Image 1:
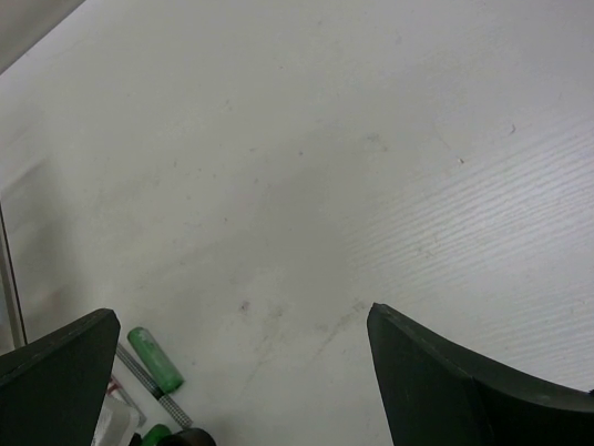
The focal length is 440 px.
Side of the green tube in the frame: left.
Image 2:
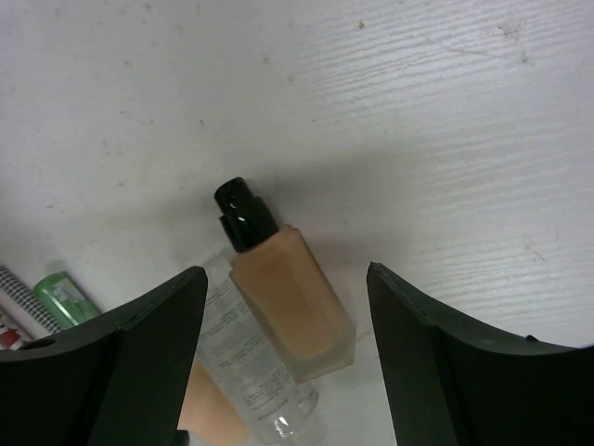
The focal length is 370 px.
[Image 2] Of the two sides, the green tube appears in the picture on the left.
